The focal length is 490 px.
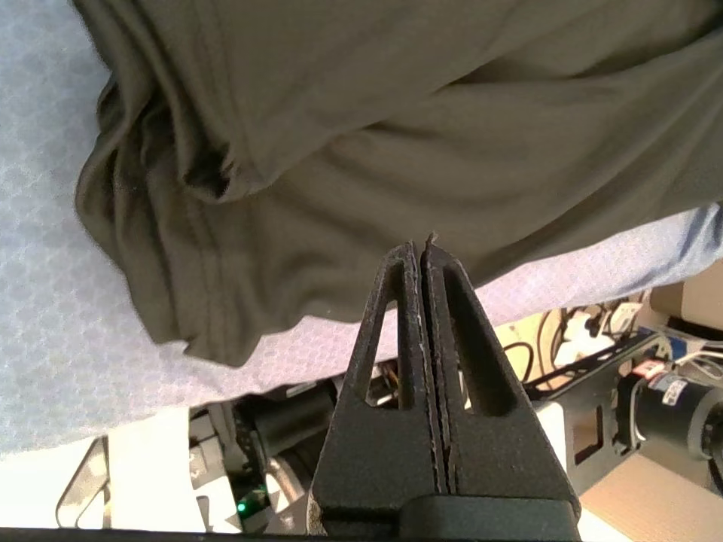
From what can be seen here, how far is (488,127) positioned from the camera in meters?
0.246

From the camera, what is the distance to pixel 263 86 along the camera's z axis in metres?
0.164

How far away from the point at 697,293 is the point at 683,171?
46.27 inches

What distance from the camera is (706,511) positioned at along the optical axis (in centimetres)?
102.2

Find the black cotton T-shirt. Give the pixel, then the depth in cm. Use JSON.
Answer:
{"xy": [419, 135], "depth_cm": 23.4}

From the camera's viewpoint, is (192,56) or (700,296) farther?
(700,296)

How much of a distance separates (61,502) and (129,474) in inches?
2.93

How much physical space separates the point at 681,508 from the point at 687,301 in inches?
21.69

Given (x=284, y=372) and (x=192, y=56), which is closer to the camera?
(x=192, y=56)

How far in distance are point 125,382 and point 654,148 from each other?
1.081ft

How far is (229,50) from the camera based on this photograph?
0.509 ft

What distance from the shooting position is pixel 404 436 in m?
0.078

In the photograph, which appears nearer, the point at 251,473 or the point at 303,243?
the point at 303,243

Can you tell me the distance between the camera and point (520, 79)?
0.243 m

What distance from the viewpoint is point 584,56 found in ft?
0.835

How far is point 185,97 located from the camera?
0.508ft

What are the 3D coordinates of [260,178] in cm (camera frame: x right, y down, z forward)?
(-3.4, -3.1, 16.8)

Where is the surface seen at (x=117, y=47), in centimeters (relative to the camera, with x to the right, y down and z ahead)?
(-7.3, -6.7, 14.8)
